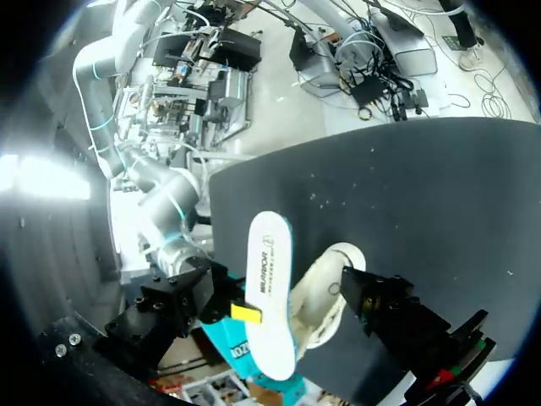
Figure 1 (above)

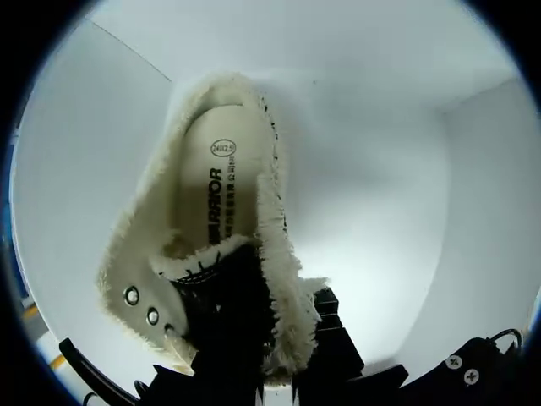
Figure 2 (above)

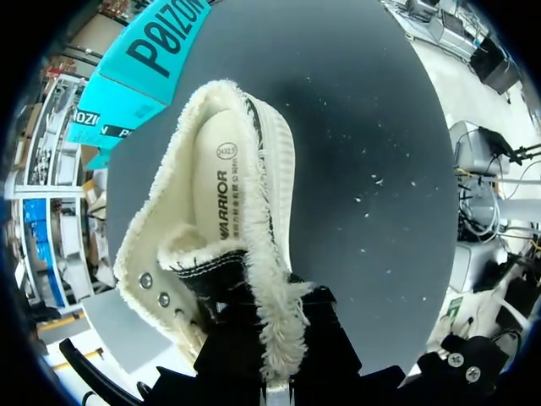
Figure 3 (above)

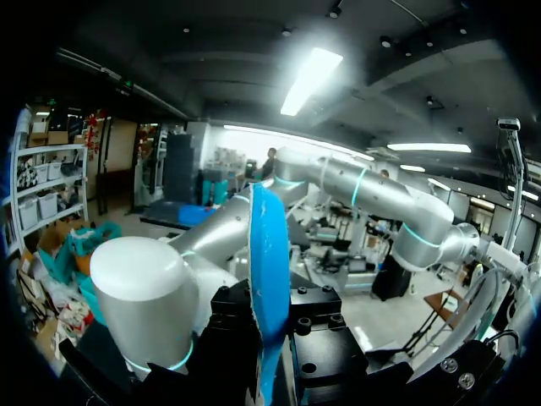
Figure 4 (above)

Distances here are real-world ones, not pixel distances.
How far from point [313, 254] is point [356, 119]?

3.264 metres

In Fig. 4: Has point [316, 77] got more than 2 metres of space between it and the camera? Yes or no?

No

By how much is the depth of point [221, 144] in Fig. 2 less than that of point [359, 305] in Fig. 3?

0.042 metres

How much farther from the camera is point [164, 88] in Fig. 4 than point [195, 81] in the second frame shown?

2.467 metres

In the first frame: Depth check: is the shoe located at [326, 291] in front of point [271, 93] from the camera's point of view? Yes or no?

Yes

